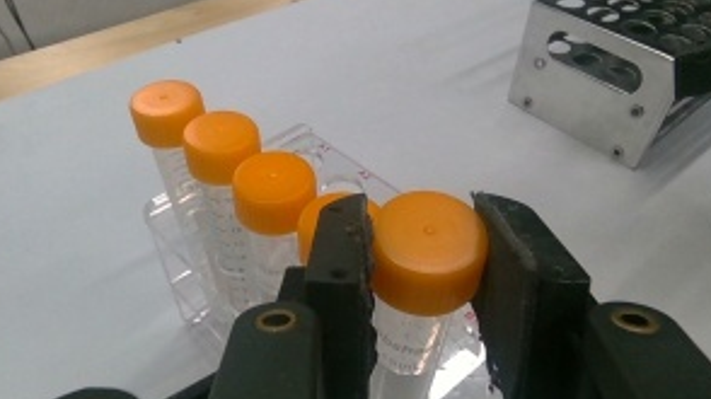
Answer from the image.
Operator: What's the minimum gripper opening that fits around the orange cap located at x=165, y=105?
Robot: I'd say 1.9 centimetres.
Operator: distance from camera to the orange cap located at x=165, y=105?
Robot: Approximately 15.1 centimetres.
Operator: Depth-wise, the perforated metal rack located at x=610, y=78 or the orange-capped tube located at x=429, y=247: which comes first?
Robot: The orange-capped tube.
